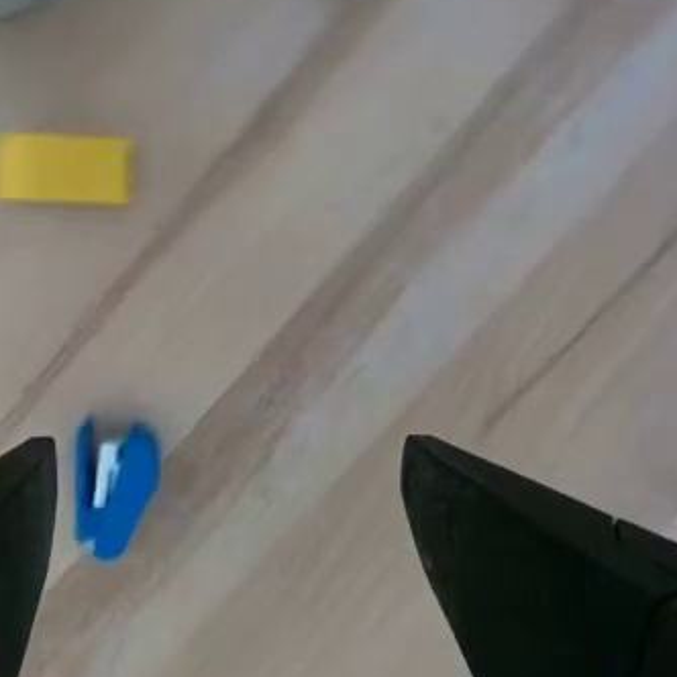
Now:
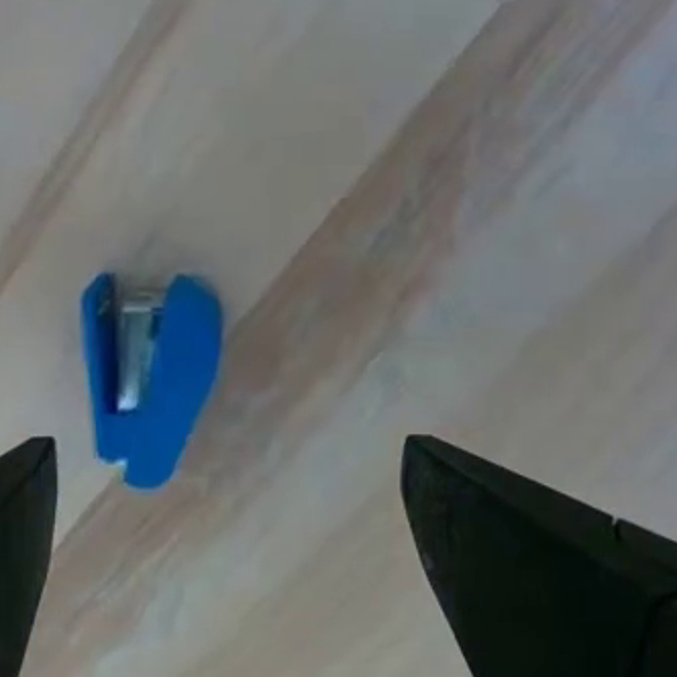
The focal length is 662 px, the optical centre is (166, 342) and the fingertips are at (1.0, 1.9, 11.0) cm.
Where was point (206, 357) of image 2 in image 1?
[150, 472]
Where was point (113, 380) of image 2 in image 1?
[91, 488]
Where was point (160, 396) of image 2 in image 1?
[119, 496]
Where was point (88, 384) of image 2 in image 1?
[75, 487]
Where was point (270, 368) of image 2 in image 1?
[189, 482]
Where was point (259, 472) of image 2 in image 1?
[180, 554]
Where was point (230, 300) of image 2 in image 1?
[165, 439]
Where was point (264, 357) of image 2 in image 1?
[186, 475]
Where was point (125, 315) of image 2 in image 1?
[102, 444]
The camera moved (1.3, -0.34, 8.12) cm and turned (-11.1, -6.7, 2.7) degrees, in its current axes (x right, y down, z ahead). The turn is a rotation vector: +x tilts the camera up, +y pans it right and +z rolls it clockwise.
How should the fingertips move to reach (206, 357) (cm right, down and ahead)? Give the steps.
Match in image 1: (150, 472)
Lens distortion: small
With the camera's turn undone = (150, 472) rotated by (11.1, 6.7, -2.7) degrees = (230, 341)
Disparity in x = 230 - 206 = 24 px
Pixels from centre = 230 - 166 = 64 px
Depth = (focal length * move right - pixels from centre * move ahead) / disparity = (662 * 1.3 - 64 * 8.12) / 24 = (860.6 - 519.68) / 24 = 340.92 / 24 = 14.2 cm
Right of the camera = (x - centre x) * depth / focal length = (206 - 166) * 14.2 / 662 = 0.9 cm
Down from the camera = (y - centre y) * depth / focal length = (357 - 342) * 14.2 / 662 = 0.3 cm
Offset = (right, down, depth) - fingertips = (0.9, 0.3, 14.2) - (1.0, 1.9, 11.0) = (-0.1, -1.6, 3.2) cm
Between the fingers? no
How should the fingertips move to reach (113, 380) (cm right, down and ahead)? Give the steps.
Match in image 1: (91, 488)
Lens distortion: small
With the camera's turn undone = (91, 488) rotated by (11.1, 6.7, -2.7) degrees = (174, 358)
Disparity in x = 174 - 113 = 61 px
Pixels from centre = 174 - 166 = 8 px
Depth = (focal length * move right - pixels from centre * move ahead) / disparity = (662 * 1.3 - 8 * 8.12) / 61 = (860.6 - 64.96) / 61 = 795.64 / 61 = 13.0 cm
Right of the camera = (x - centre x) * depth / focal length = (113 - 166) * 13.0 / 662 = -1.0 cm
Down from the camera = (y - centre y) * depth / focal length = (380 - 342) * 13.0 / 662 = 0.7 cm
Offset = (right, down, depth) - fingertips = (-1.0, 0.7, 13.0) - (1.0, 1.9, 11.0) = (-2.0, -1.2, 2.0) cm
Between the fingers? no
